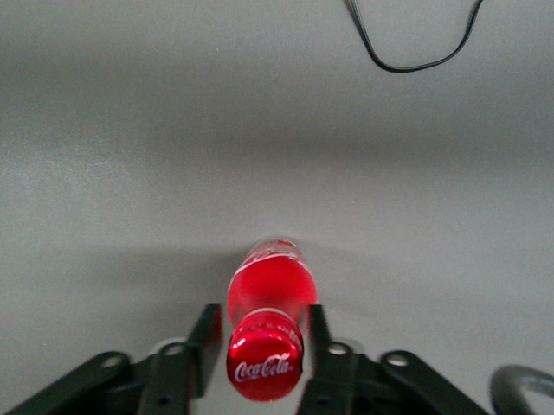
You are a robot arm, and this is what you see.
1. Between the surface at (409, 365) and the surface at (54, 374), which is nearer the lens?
The surface at (409, 365), it seems.
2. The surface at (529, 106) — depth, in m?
Around 0.294 meters.
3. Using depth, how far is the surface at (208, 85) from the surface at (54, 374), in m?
Roughly 0.287 meters in a straight line.
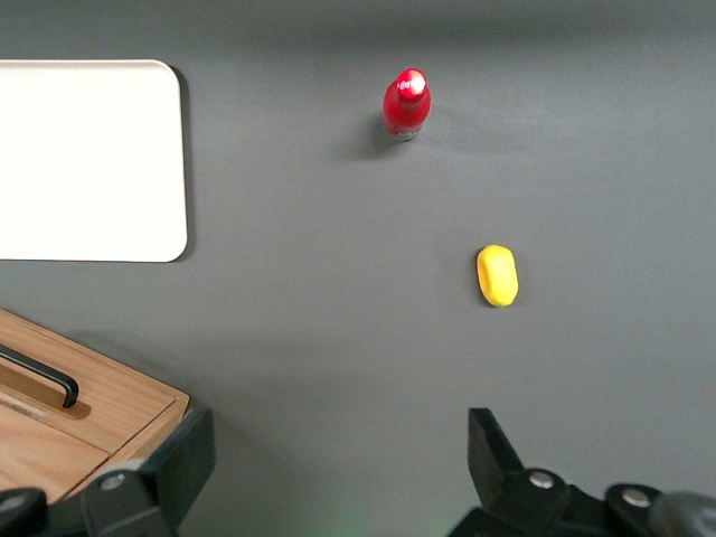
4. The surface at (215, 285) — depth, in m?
Around 0.603 meters.
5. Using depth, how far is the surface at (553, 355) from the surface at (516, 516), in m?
Roughly 0.578 meters in a straight line.
